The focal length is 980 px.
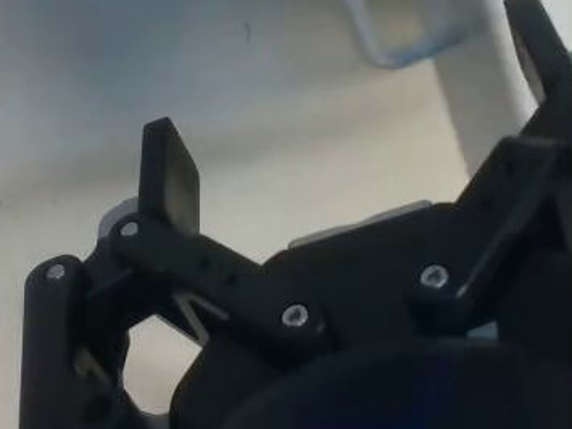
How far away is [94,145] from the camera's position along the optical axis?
1.689 feet

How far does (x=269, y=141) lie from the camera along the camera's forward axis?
57.2 cm

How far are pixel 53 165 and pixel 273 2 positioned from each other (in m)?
0.149

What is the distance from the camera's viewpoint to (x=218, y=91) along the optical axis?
54.2 cm

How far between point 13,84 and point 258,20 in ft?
0.461

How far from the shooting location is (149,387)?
594 millimetres

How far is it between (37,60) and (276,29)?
0.451 ft

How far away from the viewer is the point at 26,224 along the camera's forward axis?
0.511 metres

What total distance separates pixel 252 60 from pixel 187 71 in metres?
0.040

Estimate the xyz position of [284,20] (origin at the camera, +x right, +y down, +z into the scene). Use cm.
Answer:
(-0.1, -10.8, 54.7)

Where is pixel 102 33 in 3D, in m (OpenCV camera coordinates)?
(-0.093, -0.092, 0.494)

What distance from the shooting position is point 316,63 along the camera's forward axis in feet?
1.868

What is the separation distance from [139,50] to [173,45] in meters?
0.019

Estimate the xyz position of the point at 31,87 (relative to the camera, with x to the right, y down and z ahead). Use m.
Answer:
(-0.128, -0.064, 0.484)

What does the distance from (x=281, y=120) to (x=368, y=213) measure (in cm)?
9.9

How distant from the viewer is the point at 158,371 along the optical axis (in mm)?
594

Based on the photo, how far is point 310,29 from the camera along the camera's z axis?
558mm

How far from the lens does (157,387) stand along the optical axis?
0.597 metres
